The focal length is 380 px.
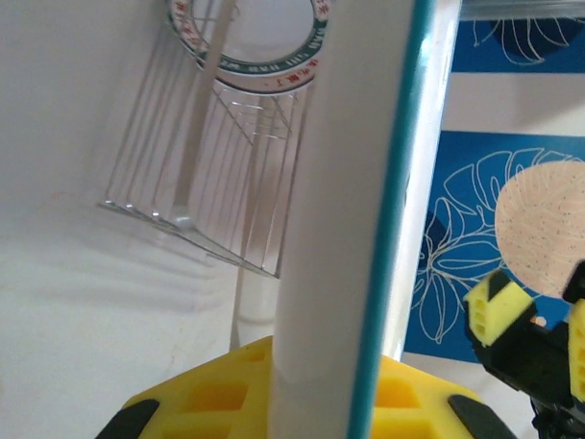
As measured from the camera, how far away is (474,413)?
0.06 m

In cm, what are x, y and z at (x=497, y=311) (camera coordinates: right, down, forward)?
(16.2, 7.3, 29.5)

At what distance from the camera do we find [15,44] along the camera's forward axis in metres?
0.26

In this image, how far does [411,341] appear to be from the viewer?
2.269ft

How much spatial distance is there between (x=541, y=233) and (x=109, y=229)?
67.7cm

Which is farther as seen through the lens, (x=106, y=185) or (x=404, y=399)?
(x=106, y=185)

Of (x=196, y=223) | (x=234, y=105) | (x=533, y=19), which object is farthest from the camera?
(x=533, y=19)

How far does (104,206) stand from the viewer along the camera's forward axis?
1.172 feet

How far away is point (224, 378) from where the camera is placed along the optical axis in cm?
7.2

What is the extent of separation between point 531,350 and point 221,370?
31.5 cm

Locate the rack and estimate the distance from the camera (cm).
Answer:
(212, 188), 56.5 cm

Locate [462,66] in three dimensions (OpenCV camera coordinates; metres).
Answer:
(0.318, -0.286, 0.694)

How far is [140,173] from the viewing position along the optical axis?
40.1 centimetres

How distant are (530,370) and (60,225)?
0.39 metres

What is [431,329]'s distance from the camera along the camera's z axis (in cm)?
68.4

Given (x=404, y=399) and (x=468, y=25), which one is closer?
(x=404, y=399)

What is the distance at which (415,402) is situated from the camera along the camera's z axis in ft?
0.21

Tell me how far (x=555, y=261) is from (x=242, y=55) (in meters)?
0.62
